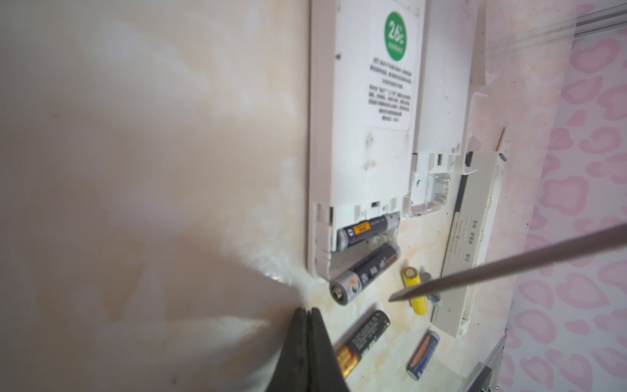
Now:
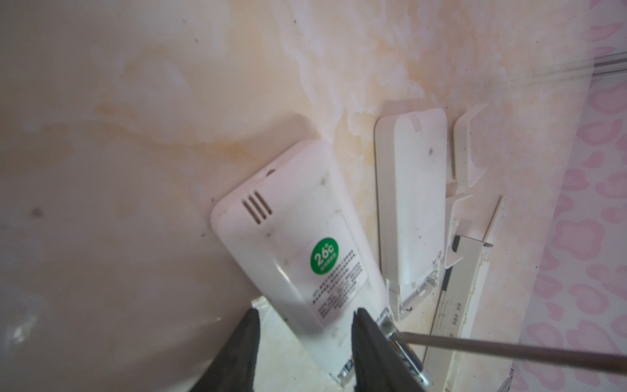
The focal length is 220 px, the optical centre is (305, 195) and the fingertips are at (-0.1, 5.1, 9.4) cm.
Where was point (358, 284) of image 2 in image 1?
[401, 124]
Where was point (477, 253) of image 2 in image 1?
[492, 162]
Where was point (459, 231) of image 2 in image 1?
[471, 146]
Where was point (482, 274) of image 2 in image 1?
[497, 188]
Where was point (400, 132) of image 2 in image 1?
out of view
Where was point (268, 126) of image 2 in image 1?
out of view
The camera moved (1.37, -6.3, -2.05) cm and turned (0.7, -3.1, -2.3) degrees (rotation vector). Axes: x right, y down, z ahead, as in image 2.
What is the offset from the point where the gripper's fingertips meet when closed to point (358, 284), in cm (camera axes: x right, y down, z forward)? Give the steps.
Match in image 1: (401, 124)
Lens distortion: small
Corrected for the turn = (401, 124) rotated by (-0.7, 3.1, 2.3) degrees = (418, 129)
Shift in y = 129 - 284 = -155 px
Pixels from centre = 129 - 195 = -66 px
Depth = (focal length * move down - pixels from centre * move ahead) / shift = (220 * (-6.3) - (-66) * (-2.05)) / (-155) = (-1386 - 135.3) / (-155) = -1521.3 / (-155) = 9.8 cm
Right of the camera: about 2.4 cm
Down from the camera: about 3.7 cm
Offset = (right, down, depth) - fingertips = (2.4, 3.7, 9.8) - (-0.1, 5.1, 9.4) = (2.5, -1.4, 0.4) cm
Between the fingers? maybe
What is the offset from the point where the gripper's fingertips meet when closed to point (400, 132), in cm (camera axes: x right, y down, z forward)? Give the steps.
Match in image 1: out of view, so can't triangulate
Depth by eye: about 11.0 cm
Right of the camera: about 4.8 cm
Down from the camera: about -3.0 cm
Offset = (right, down, depth) - fingertips = (4.8, -3.0, 11.0) - (-0.1, 5.1, 9.4) = (4.9, -8.1, 1.6) cm
Between the fingers? no
